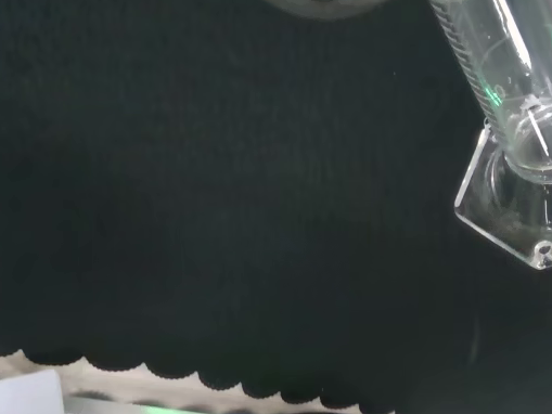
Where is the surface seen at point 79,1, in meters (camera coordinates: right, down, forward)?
(-0.082, -0.087, 0.283)

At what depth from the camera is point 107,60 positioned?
11.82 inches

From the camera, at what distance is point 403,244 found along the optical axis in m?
0.414

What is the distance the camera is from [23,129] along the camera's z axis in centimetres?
31.0

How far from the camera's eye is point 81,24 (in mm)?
288

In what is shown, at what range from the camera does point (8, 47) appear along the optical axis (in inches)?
11.29

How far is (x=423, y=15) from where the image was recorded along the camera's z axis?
324 mm

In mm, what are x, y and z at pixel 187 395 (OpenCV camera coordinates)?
(-60, 127, 448)

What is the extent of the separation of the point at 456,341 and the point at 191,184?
0.815 feet

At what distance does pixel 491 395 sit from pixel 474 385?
26 millimetres

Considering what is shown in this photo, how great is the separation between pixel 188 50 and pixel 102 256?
0.127 meters

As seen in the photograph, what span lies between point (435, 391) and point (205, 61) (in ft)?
1.101

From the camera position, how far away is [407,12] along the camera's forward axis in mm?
321

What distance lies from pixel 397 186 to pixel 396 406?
0.705ft

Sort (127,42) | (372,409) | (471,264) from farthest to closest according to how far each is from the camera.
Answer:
(372,409)
(471,264)
(127,42)

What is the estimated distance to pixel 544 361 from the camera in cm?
52.8

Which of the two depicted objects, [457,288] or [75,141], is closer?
[75,141]

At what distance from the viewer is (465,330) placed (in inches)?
18.90

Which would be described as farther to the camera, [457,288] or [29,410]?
[457,288]

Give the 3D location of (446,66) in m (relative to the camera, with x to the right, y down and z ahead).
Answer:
(0.088, -0.073, 0.344)

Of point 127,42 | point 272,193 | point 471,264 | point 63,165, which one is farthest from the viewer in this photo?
point 471,264

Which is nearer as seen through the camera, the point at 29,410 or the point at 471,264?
the point at 29,410

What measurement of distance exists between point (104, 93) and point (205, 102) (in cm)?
4.7
